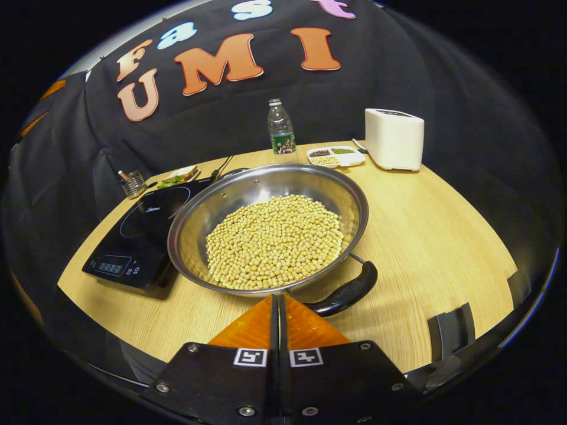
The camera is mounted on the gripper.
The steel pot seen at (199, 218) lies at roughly 0.272 m from the camera.
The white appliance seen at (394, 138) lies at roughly 0.333 m from the camera.
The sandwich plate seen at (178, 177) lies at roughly 0.498 m from the camera.
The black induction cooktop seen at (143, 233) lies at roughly 0.259 m from the camera.
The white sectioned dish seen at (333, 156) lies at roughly 0.475 m from the camera.
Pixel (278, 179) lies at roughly 0.322 m from the camera.
